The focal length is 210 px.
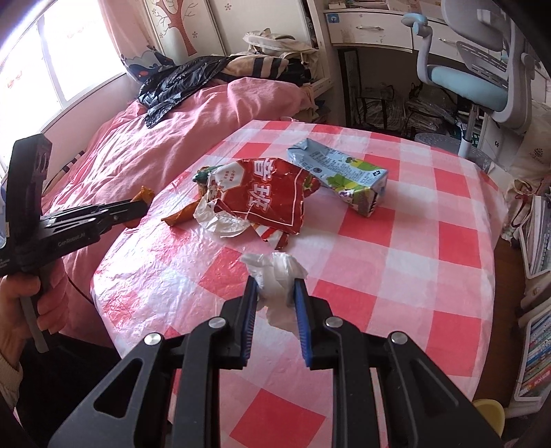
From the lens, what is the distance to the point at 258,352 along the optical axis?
0.16 metres

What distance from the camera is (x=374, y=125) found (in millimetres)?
1131

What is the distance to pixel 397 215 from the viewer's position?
214 millimetres

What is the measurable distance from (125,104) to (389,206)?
1.65m

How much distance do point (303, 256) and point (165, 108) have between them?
692 mm

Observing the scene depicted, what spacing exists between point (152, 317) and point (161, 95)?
41.25 inches

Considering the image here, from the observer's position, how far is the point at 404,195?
0.23 m

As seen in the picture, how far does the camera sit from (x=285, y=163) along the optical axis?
0.23m

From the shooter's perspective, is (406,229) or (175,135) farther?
(175,135)

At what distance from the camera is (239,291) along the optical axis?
0.20 metres

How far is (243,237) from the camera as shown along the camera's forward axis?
24.5 centimetres

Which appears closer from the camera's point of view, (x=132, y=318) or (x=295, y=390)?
(x=295, y=390)

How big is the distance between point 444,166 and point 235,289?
1.135 ft

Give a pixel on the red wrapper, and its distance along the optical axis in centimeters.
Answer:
[265, 198], 23.9 centimeters

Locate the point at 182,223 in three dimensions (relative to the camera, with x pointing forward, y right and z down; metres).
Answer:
(0.286, -0.134, -0.012)

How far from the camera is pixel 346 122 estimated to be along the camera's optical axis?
1169 mm

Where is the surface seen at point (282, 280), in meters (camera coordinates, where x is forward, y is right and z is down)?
(0.116, 0.004, 0.027)

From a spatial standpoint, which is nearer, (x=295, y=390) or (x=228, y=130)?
(x=295, y=390)

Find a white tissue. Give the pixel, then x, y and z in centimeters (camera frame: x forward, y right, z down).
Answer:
(279, 276), at (11.7, 0.2, 2.5)
